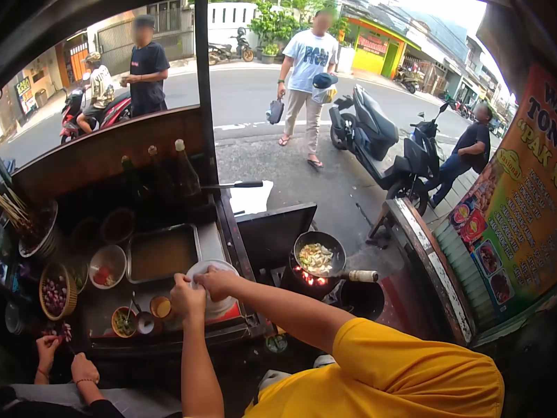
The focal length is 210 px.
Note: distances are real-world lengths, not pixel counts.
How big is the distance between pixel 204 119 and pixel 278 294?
47.0 cm

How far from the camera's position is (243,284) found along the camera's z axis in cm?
41.2

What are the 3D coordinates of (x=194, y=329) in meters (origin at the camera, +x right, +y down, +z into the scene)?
(-0.169, 0.246, 0.363)

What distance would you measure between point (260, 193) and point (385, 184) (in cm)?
131.5

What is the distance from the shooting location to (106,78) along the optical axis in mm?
1376

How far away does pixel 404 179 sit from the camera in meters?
1.875

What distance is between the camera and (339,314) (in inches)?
12.04

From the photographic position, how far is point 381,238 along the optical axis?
71.06 inches

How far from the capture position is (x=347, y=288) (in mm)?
2318

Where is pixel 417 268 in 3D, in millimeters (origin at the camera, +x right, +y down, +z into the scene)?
(1240, 518, 1552)

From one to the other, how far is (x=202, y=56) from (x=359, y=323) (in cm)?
61.4

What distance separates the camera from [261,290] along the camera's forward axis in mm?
386

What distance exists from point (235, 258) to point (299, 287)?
1.309 feet

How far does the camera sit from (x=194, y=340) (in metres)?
0.350

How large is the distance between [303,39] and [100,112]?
7.372ft

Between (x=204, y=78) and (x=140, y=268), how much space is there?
0.563 m

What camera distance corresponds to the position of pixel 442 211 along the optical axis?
6.959 feet

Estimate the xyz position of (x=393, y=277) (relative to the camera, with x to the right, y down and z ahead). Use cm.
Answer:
(96.7, 56.0, 154.3)

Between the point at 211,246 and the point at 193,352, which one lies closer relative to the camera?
the point at 193,352
